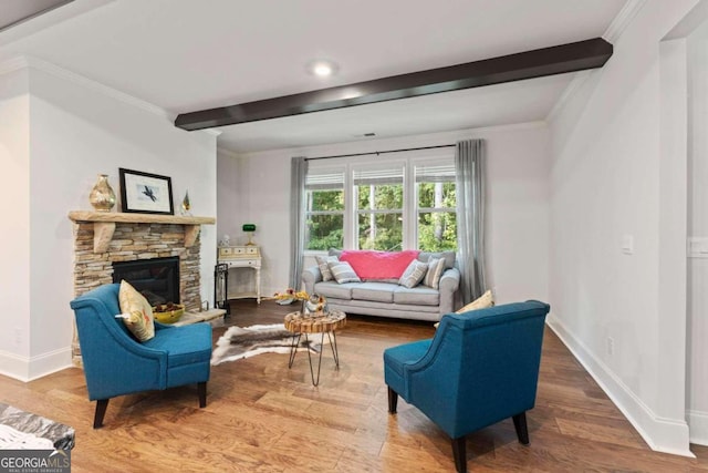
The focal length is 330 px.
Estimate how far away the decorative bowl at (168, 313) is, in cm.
340.0
